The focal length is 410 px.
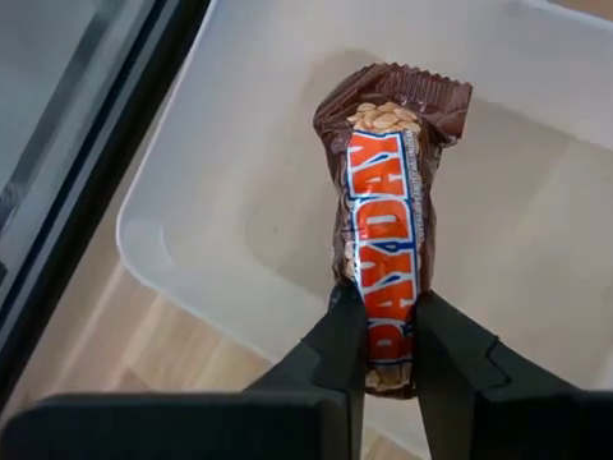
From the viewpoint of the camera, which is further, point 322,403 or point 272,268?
point 272,268

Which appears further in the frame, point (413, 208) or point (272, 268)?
point (272, 268)

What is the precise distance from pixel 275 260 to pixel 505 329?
0.108 metres

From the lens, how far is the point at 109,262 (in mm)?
238

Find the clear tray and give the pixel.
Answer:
(575, 243)

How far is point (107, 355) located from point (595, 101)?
266 millimetres

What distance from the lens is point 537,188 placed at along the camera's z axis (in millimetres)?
161

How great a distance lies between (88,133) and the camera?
22.6 cm

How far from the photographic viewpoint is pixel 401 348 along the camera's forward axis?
0.091m

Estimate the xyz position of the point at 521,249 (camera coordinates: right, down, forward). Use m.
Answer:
(0.089, 0.008, 0.162)

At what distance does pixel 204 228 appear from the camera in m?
0.213

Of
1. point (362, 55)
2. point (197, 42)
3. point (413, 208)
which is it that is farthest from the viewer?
point (197, 42)

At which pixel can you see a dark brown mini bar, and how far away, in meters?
(386, 192), 0.095 meters

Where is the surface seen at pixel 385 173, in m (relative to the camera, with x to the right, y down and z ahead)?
(0.019, -0.013, 0.096)

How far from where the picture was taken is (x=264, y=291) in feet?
0.667

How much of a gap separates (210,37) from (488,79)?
0.463ft

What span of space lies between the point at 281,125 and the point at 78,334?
163mm

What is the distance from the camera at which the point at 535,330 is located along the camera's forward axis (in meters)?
0.159

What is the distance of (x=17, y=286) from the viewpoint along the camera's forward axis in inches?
9.48
